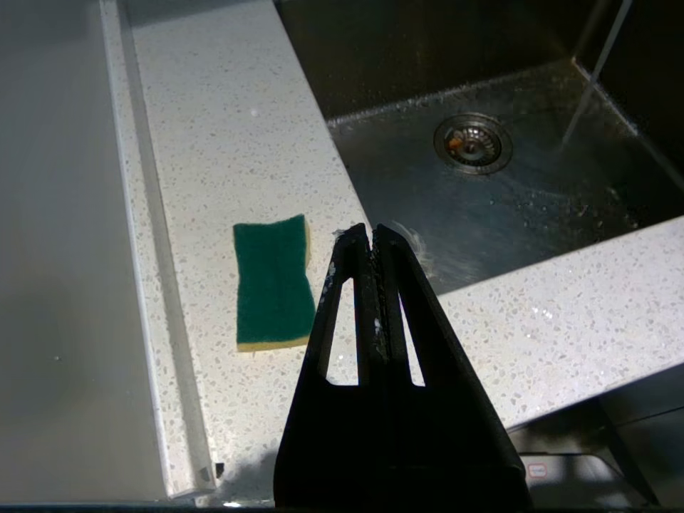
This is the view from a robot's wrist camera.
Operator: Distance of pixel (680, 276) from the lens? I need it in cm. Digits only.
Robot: 35.8
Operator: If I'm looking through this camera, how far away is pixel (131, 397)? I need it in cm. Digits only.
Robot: 23.2
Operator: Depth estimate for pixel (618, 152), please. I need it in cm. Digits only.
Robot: 71.0
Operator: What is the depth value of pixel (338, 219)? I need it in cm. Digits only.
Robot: 36.7
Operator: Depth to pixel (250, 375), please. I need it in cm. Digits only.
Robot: 31.2
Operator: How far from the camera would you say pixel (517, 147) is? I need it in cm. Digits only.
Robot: 71.2
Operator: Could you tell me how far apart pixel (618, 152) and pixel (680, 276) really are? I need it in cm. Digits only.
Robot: 42.4
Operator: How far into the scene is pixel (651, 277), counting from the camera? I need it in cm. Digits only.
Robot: 35.7
